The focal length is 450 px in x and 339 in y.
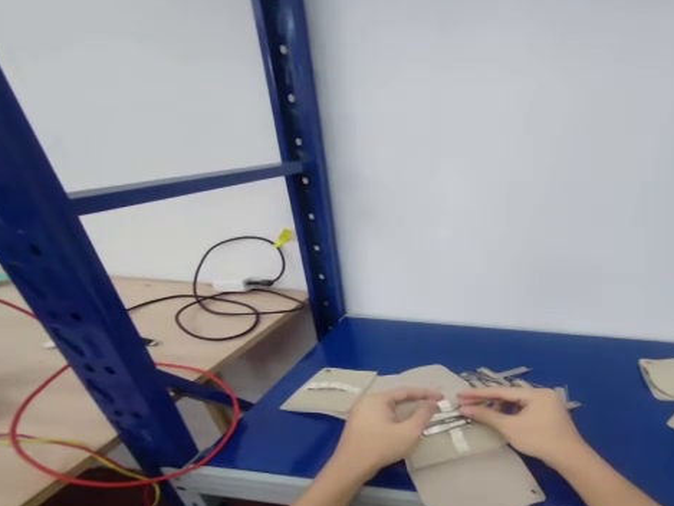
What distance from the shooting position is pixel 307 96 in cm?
63.7

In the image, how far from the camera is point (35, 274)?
351 mm

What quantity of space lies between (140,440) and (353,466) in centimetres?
20.4

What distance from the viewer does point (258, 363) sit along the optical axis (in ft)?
2.879

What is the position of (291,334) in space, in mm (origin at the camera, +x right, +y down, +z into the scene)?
(-82, 192, 830)

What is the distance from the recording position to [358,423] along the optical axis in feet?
1.217

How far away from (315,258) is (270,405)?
0.995ft

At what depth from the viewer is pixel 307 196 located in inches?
26.93

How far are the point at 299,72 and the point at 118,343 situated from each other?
1.516ft

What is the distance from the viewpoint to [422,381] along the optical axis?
1.626ft

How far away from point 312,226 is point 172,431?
404mm

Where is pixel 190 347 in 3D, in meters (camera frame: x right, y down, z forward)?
(-0.175, 0.156, 0.593)

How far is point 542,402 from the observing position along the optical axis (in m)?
0.361

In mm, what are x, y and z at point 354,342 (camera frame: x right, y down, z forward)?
(25, 202, 777)

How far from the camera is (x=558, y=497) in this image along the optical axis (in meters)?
0.298

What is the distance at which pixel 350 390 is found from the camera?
0.501 metres
